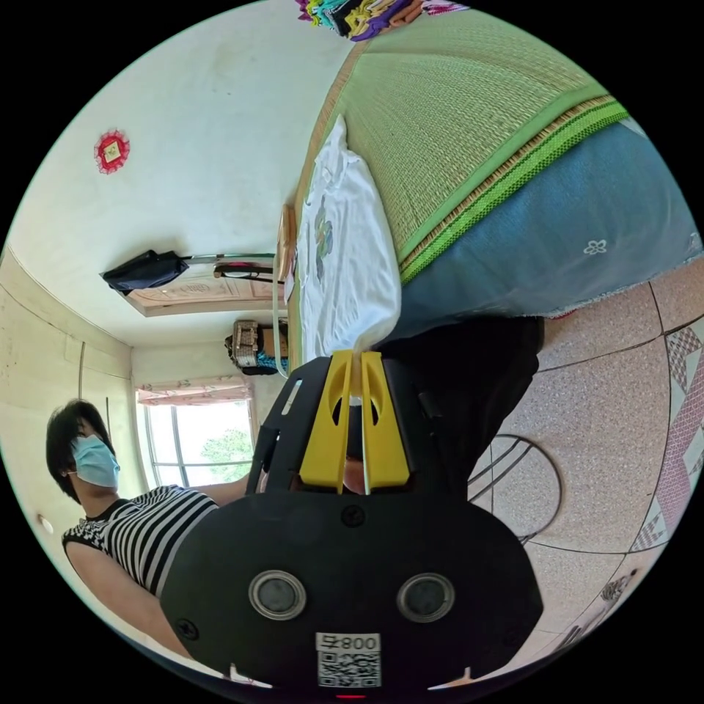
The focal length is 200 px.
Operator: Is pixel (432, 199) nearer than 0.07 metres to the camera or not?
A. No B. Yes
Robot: A.
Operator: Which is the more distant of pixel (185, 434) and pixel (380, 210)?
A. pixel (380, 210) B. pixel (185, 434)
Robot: B.
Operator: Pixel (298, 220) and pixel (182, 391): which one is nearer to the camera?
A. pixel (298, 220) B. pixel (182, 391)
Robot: A.
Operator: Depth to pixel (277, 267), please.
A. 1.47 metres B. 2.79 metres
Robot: A.
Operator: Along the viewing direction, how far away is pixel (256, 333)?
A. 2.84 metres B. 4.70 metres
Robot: A.
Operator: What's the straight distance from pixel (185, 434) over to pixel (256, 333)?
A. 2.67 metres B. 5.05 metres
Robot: A.
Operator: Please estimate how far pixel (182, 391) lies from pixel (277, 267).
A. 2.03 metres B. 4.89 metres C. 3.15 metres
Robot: C.
